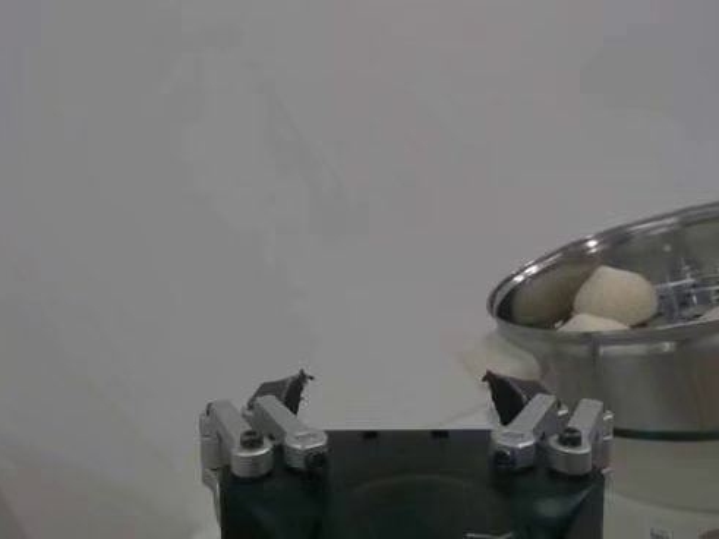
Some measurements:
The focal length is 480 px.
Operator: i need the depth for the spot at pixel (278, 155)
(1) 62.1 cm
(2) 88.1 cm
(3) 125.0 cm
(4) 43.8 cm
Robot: (1)
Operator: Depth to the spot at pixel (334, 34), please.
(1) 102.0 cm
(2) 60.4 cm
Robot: (2)
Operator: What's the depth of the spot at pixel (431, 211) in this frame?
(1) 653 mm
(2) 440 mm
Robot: (1)
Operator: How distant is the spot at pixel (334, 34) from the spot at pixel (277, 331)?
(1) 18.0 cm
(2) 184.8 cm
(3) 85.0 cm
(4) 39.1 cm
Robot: (4)
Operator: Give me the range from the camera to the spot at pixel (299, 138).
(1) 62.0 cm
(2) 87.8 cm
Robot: (1)
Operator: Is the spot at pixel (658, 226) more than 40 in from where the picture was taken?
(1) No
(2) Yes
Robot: (1)
